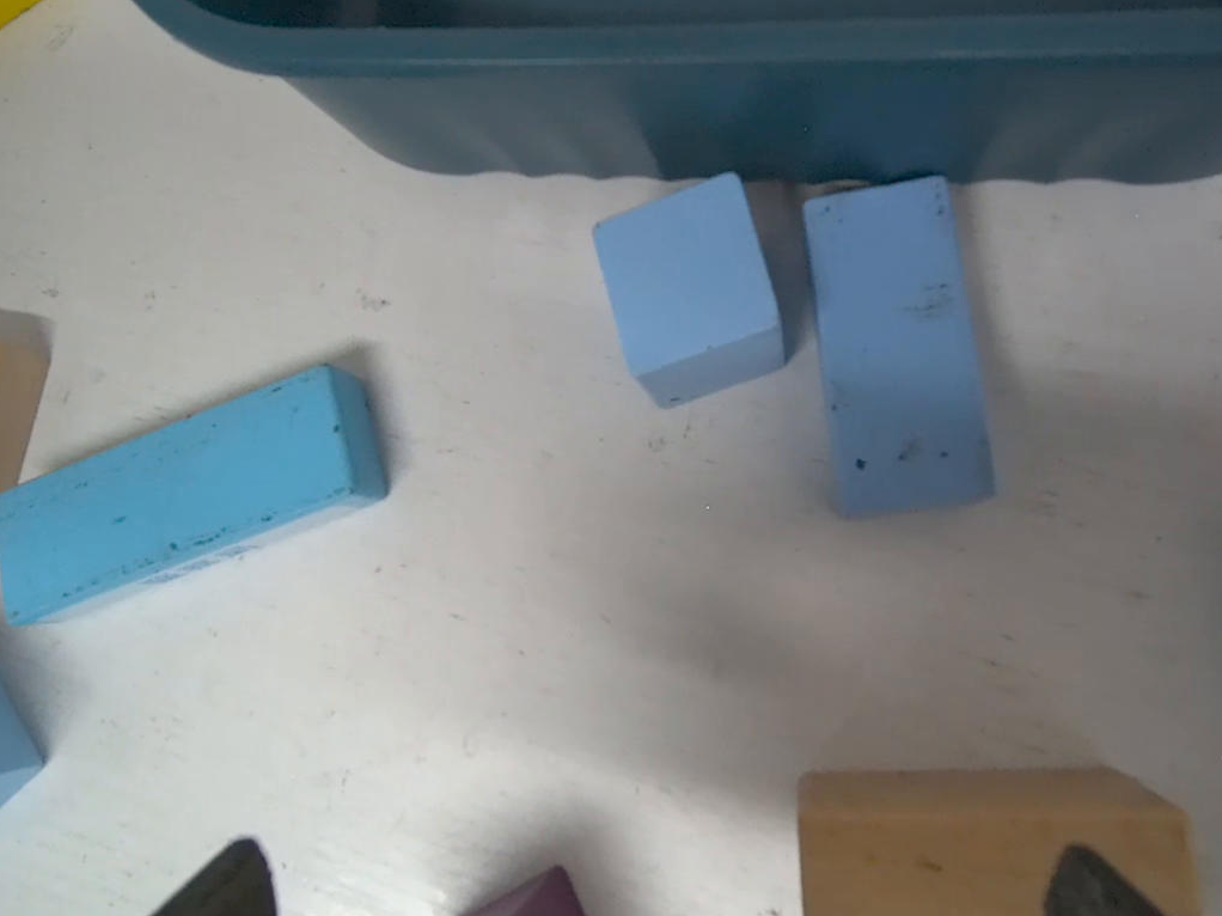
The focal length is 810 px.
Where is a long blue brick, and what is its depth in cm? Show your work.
Location: (147, 511)
Edge pixels: (159, 429), (208, 561)
Span in the image = √((208 - 159)² + (561 - 429)²) = 141 px
Actual span ≈ 3.0 cm
Distance = focal length · actual span / span in the image = 810 · 3.0 / 141 = 17.2 cm
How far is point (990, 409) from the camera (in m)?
0.17
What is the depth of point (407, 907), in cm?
16.8
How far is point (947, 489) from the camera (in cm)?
15.0
